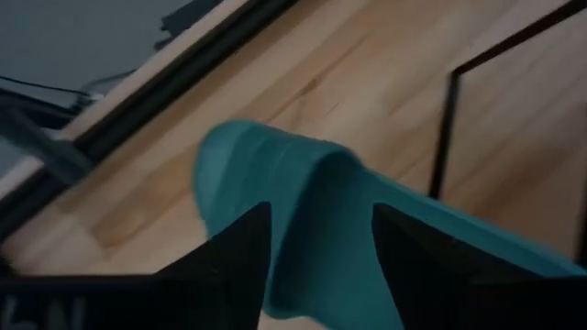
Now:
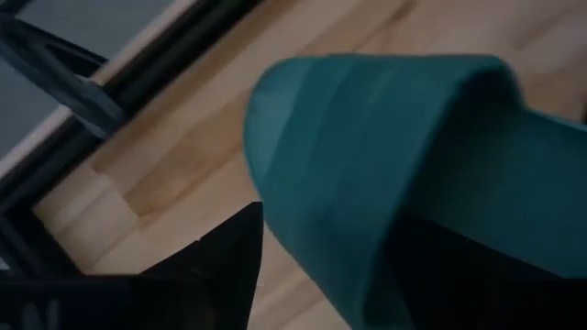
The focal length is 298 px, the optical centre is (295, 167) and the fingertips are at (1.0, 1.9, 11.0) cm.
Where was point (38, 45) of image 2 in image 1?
[14, 110]
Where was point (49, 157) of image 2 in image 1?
[18, 201]
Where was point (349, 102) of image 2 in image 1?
[264, 167]
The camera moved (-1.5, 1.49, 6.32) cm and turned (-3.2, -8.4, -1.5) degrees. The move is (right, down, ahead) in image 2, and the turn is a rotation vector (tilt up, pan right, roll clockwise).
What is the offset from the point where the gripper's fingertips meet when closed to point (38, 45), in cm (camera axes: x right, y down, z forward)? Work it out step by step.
Same point in image 1: (14, 110)
Lens distortion: small
Without the rotation = (14, 110) rotated by (3.2, 8.4, 1.5) degrees = (86, 94)
Shift in y = 94 − 45 = 49 px
Pixels from centre = 94 − 167 = -73 px
Depth = (focal length × move down − pixels from centre × move ahead) ÷ shift = (298 × 1.49 − (-73) × 6.32) ÷ 49 = (444.02 − (-461.36)) ÷ 49 = 905.38 ÷ 49 = 18.5 cm
Right of the camera ≈ -16.2 cm
Down from the camera ≈ -7.7 cm
Offset = (right, down, depth) − fingertips = (-16.2, -7.7, 18.5) − (1.0, 1.9, 11.0) = (-17.2, -9.6, 7.5) cm
Is that point where the fingertips would close? no
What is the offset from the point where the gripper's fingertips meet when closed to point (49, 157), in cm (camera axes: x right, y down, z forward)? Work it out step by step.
Same point in image 1: (18, 201)
Lens distortion: small
Without the rotation = (18, 201) rotated by (3.2, 8.4, 1.5) degrees = (90, 175)
Shift in x = 90 − 49 = 41 px
Pixels from centre = 90 − 295 = -205 px
Depth = (focal length × move right − pixels from centre × move ahead) ÷ shift = (298 × (-1.5) − (-205) × 6.32) ÷ 41 = (-447 − (-1295.6)) ÷ 41 = 848.6 ÷ 41 = 20.7 cm
Right of the camera ≈ -17.3 cm
Down from the camera ≈ -0.7 cm
Offset = (right, down, depth) − fingertips = (-17.3, -0.7, 20.7) − (1.0, 1.9, 11.0) = (-18.3, -2.6, 9.7) cm
Is that point where the fingertips would close? no
